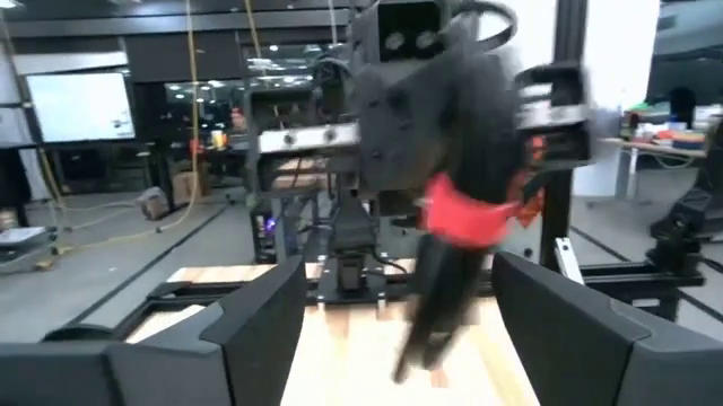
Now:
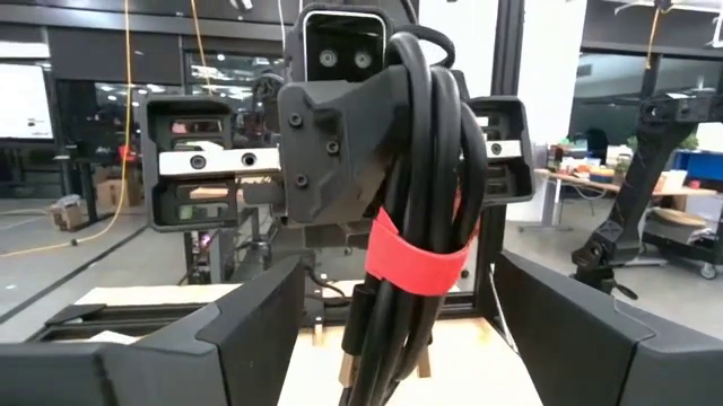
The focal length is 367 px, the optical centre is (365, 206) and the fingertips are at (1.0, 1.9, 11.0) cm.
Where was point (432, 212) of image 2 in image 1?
[485, 175]
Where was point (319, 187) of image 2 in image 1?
[391, 157]
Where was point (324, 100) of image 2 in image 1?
[395, 80]
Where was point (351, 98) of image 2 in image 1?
[418, 76]
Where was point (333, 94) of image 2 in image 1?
[403, 73]
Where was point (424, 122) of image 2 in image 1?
[480, 94]
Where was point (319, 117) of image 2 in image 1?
[390, 95]
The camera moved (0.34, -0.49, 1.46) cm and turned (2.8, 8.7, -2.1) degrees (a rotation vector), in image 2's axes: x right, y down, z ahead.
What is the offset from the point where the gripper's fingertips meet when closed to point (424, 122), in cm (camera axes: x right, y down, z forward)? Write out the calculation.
Match in image 1: (480, 94)
Lens distortion: small
Corrected for the turn = (480, 94) rotated by (-2.8, -8.7, 2.1) degrees = (424, 120)
Parallax in y = 120 − 122 = -2 px, too small to triangulate
Depth ≈ 9.4 cm
Right of the camera = (x − centre x) × depth ÷ focal length = (424 − 365) × 9.4 ÷ 367 = 1.5 cm
Down from the camera = (y − centre y) × depth ÷ focal length = (122 − 206) × 9.4 ÷ 367 = -2.2 cm
Offset = (right, down, depth) − fingertips = (1.5, -2.2, 9.4) − (1.0, 1.9, 11.0) = (0.5, -4.1, -1.6) cm
Would the fingertips close on that exact spot? no
